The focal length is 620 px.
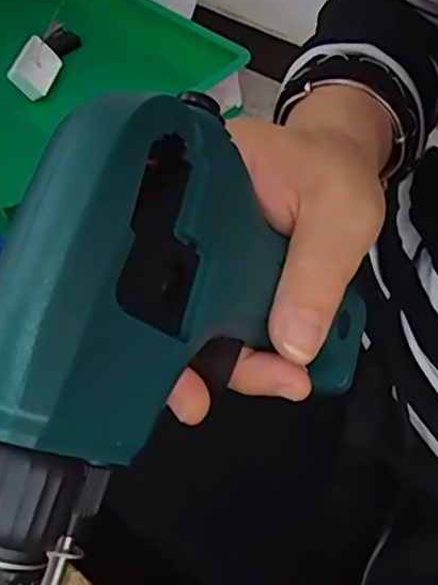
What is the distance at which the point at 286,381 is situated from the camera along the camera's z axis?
193mm

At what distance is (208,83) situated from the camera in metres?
0.81

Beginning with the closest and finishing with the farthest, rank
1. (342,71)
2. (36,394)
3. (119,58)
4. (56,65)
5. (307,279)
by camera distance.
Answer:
(36,394)
(307,279)
(342,71)
(56,65)
(119,58)

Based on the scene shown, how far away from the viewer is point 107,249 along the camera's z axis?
0.13m

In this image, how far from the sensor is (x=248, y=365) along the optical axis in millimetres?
197

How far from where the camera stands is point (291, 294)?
0.18m

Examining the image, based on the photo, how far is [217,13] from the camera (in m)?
1.66

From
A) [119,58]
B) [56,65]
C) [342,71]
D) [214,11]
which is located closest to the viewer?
[342,71]

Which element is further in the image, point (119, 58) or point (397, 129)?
point (119, 58)

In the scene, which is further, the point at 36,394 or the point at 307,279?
the point at 307,279

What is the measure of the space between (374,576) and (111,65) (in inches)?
40.60

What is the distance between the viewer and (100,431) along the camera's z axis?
13.1 cm

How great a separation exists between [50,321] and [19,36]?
1.27m

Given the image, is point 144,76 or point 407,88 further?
point 144,76

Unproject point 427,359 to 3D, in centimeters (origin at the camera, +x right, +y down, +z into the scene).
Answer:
(11.3, 3.7, 33.3)

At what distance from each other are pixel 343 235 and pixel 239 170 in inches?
1.72

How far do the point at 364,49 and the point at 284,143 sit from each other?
124 mm

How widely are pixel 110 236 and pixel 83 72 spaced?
1.04 meters

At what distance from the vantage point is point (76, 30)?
40.02 inches

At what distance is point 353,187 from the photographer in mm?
201

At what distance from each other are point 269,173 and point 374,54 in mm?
133

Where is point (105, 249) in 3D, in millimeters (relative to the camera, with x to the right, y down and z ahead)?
(-23, -9, 126)

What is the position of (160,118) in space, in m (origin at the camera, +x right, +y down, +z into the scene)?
(-0.013, -0.038, 0.139)
